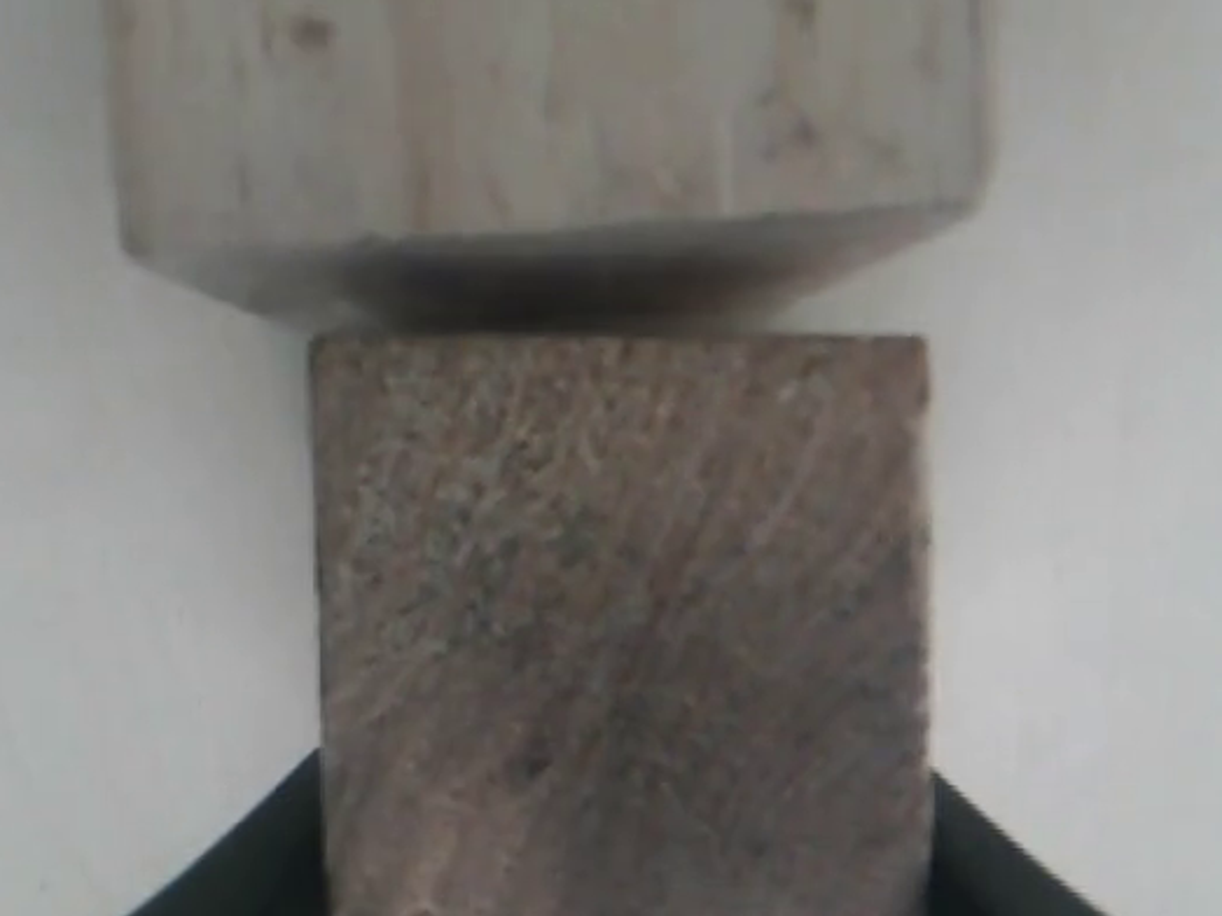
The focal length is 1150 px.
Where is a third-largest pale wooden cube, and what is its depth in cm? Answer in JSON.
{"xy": [417, 162], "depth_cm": 7.0}
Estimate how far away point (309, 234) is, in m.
0.071
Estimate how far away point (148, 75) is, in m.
0.068
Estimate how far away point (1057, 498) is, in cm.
13.8
